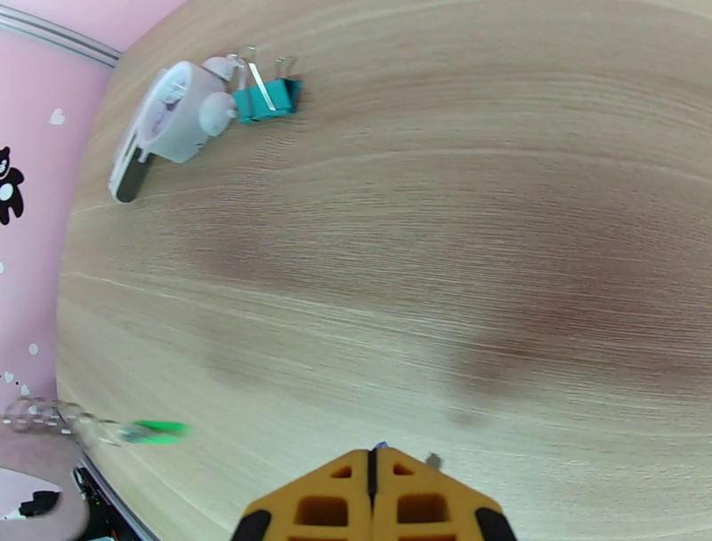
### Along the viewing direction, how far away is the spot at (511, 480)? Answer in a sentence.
The range from the camera to the spot at (511, 480) is 14.5 centimetres.

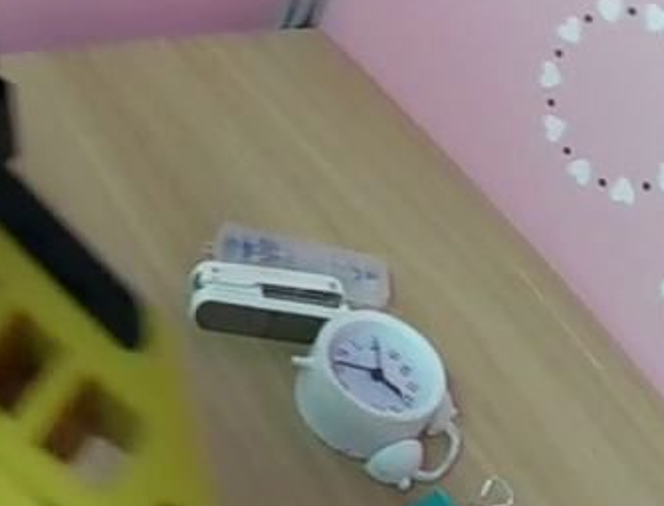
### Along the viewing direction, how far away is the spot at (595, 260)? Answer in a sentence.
The range from the camera to the spot at (595, 260) is 69.8 centimetres.

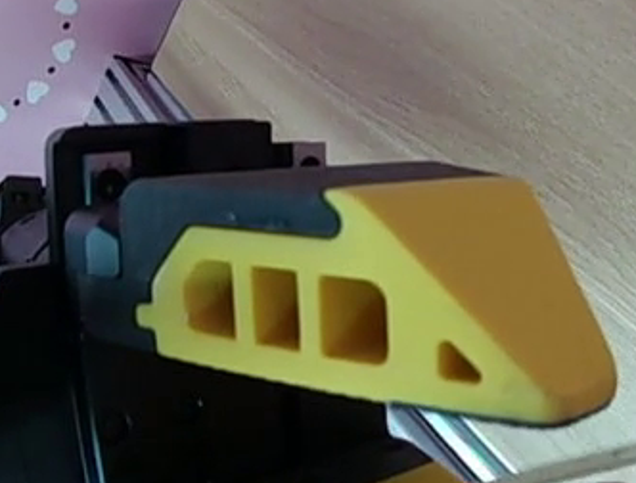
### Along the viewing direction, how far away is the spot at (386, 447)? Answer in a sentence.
The range from the camera to the spot at (386, 447) is 16.1 centimetres.

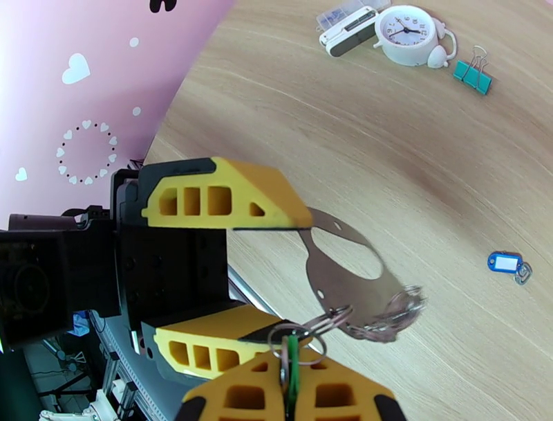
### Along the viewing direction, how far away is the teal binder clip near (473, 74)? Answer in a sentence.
The range from the camera to the teal binder clip near (473, 74) is 26.9 centimetres.

